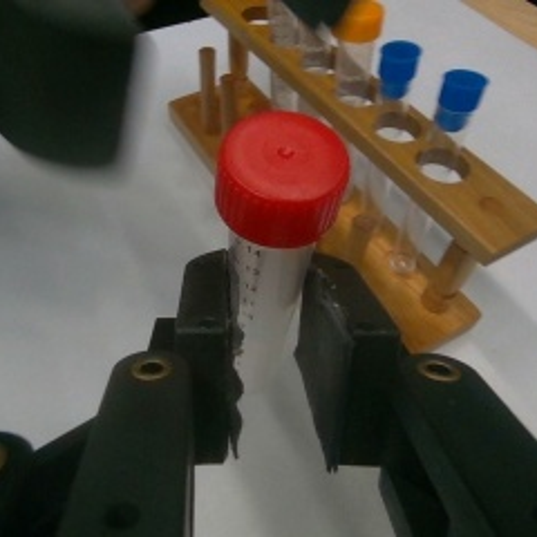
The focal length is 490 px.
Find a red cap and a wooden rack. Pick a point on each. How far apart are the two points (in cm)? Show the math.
Red cap: at (283, 164), depth: about 6.2 cm
Wooden rack: at (486, 215), depth: about 19.0 cm
Difference across the image: about 9.8 cm
Depth difference = 19.0 - 6.2 = 12.8 cm
Distance = sqrt(difference across the image^2 + depth difference^2) = sqrt(9.8^2 + 12.8^2) = 16.1 cm
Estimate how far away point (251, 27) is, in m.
0.279
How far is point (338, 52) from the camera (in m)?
0.223
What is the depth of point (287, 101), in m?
0.292
